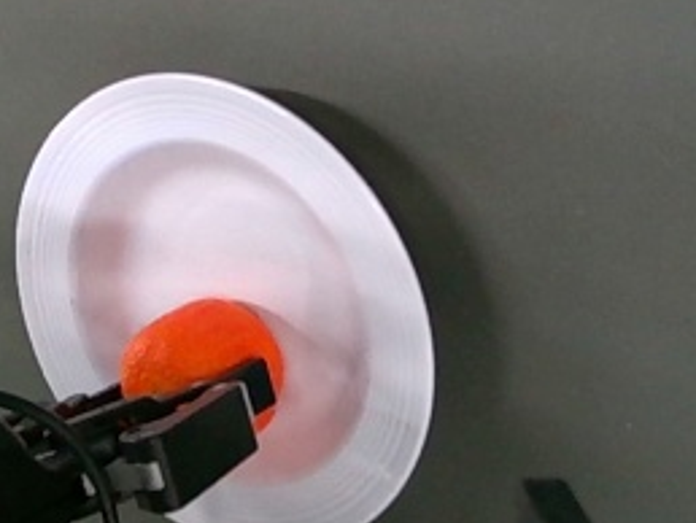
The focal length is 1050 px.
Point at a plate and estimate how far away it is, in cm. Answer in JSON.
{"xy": [179, 190], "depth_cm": 46.7}
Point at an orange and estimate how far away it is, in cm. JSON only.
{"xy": [203, 338], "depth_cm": 43.2}
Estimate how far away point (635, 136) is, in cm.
37.1
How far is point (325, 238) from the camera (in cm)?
43.0
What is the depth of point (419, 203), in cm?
42.2
